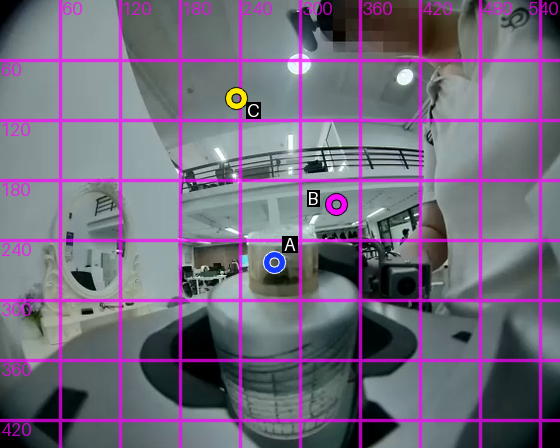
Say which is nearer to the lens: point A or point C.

Point A.

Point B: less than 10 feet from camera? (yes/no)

No.

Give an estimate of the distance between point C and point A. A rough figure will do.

About 17 feet.

